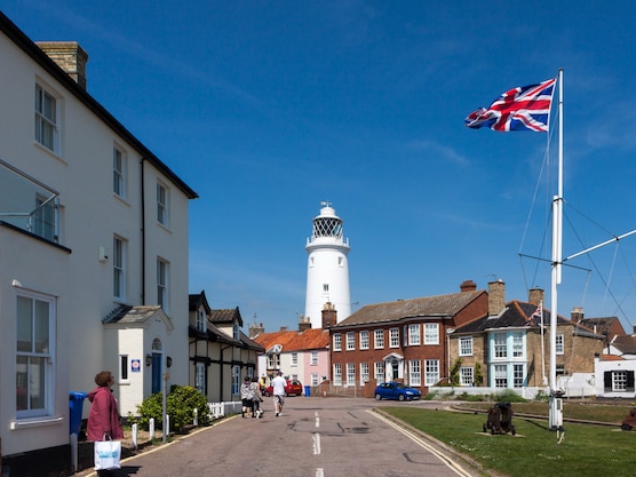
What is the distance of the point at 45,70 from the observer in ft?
58.7

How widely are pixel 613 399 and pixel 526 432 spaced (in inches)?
1055

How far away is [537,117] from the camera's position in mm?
22897

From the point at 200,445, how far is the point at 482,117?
13.3 meters

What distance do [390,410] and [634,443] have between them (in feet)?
56.4

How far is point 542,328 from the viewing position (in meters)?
52.0

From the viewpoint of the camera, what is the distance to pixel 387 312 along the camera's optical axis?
67.4 m

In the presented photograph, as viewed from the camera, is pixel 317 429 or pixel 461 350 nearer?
pixel 317 429

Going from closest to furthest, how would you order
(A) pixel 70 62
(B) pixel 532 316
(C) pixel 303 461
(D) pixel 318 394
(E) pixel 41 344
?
(E) pixel 41 344 < (C) pixel 303 461 < (A) pixel 70 62 < (B) pixel 532 316 < (D) pixel 318 394

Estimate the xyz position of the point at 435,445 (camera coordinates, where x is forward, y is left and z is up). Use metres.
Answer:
(18.42, -2.91, -5.15)

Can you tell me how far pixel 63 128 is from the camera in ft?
62.5

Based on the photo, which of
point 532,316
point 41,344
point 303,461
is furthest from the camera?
point 532,316

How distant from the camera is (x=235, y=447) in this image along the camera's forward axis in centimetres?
1749

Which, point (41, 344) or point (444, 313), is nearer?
point (41, 344)

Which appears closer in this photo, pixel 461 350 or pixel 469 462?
pixel 469 462

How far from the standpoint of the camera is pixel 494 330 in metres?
55.8

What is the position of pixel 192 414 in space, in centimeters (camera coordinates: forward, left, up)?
(2304, 388, -546)

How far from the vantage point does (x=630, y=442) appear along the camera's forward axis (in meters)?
19.8

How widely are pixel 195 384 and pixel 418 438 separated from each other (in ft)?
41.8

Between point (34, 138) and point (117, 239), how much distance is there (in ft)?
20.0

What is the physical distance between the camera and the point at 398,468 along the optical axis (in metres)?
14.1

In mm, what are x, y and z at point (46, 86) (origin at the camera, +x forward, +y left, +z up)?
(18182, 6624, 3709)

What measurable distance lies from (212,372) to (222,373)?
159 cm
